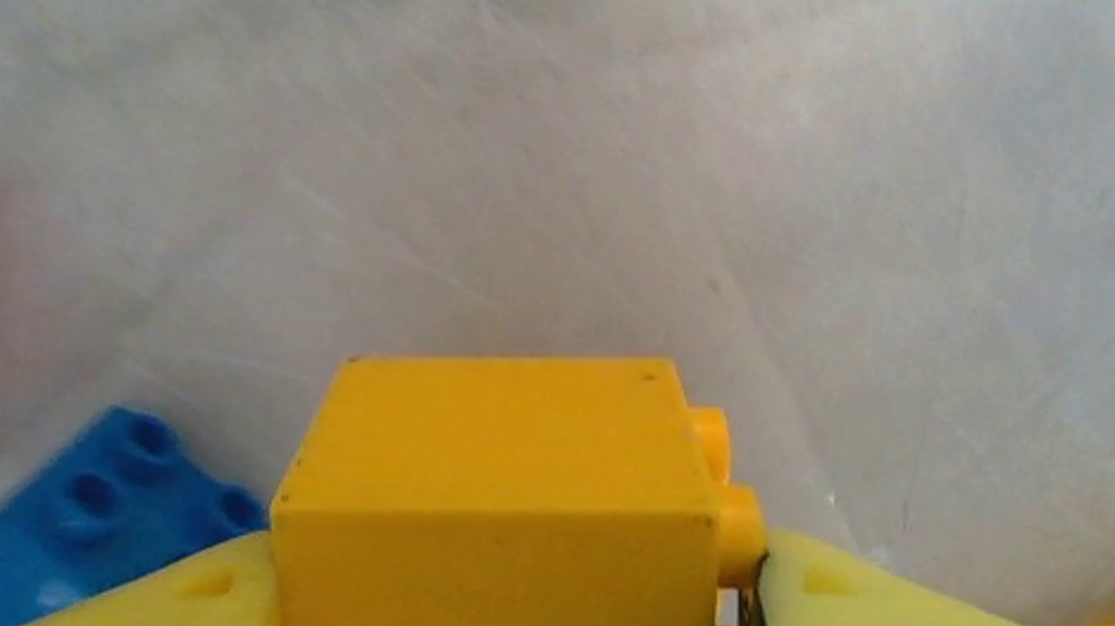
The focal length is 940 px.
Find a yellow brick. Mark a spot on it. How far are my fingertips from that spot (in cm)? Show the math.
Where the fingertips would meet: at (513, 589), depth ≈ 9.3 cm
Yellow brick: at (489, 567), depth ≈ 7.8 cm
Ahead = object depth - fingertip depth = 7.8 - 9.3 = -1.5 cm
Right of the fingertips ≈ -0.2 cm
Down from the fingertips ≈ -0.7 cm
Total distance = √(ahead² + right² + down²) = √((-1.5)² + (-0.2)² + (-0.7)²) = 1.7 cm
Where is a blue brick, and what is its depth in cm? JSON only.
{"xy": [55, 541], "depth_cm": 11.2}
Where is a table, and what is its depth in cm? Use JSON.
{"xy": [749, 20], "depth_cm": 11.8}
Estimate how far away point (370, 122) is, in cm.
12.6
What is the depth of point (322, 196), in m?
0.129
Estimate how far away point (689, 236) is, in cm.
12.5
